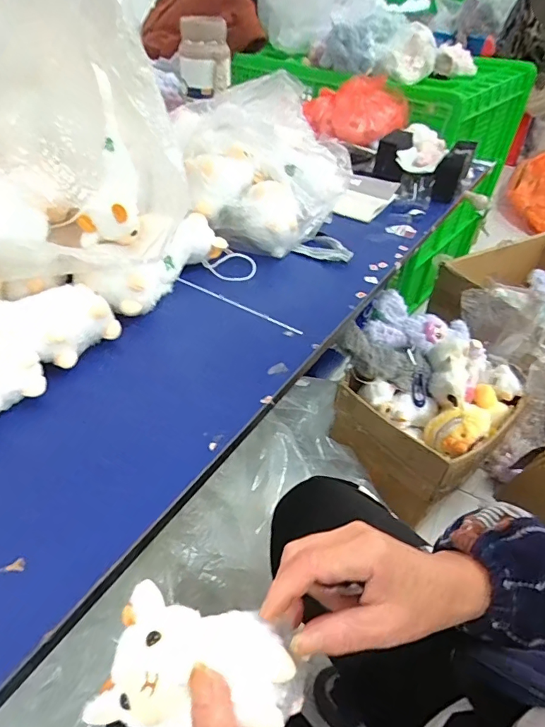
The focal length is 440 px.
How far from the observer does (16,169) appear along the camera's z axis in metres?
0.379

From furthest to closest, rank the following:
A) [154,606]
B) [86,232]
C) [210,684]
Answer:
[86,232] > [154,606] > [210,684]

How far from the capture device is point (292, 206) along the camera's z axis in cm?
55.2

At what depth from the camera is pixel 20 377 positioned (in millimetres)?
368

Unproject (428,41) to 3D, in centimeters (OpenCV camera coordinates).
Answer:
(34.1, -70.4, 96.8)

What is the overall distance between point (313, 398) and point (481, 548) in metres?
0.586

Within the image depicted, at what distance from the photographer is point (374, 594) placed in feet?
0.849

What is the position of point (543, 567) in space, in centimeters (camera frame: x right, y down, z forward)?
(17.4, 13.1, 28.4)

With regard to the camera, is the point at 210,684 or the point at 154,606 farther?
the point at 154,606

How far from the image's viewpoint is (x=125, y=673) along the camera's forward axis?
226mm

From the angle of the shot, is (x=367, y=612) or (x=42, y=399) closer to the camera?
(x=367, y=612)

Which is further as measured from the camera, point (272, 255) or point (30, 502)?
point (272, 255)

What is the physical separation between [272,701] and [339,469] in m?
0.572

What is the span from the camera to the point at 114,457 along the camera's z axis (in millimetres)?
415

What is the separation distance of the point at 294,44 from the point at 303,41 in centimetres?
6.0

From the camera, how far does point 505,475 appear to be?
3.158ft

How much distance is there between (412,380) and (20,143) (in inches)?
27.53

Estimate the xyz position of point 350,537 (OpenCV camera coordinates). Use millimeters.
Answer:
(48, 106, 270)

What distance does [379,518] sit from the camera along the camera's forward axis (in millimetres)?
493

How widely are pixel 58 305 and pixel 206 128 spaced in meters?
0.291

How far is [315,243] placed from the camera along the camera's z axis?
616 millimetres

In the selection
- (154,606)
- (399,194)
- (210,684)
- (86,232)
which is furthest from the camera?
(399,194)

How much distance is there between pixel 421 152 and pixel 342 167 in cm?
25.0
